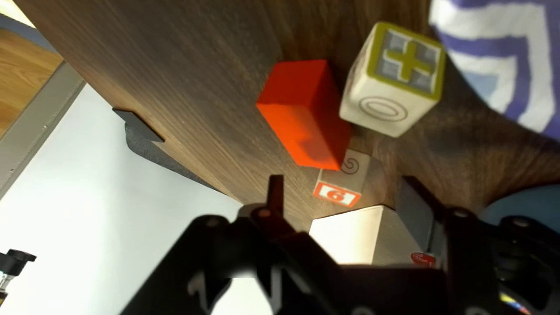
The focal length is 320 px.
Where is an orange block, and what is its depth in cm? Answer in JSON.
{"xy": [298, 103], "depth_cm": 14.4}
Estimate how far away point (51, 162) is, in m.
1.302
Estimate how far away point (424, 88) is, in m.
0.120
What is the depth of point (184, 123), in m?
0.280
